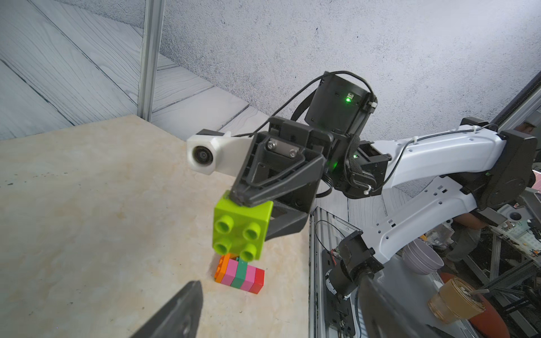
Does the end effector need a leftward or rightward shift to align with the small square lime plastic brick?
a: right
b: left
b
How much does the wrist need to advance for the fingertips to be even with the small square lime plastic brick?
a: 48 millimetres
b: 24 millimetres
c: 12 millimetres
b
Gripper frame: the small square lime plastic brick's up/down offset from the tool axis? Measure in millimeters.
18 millimetres up
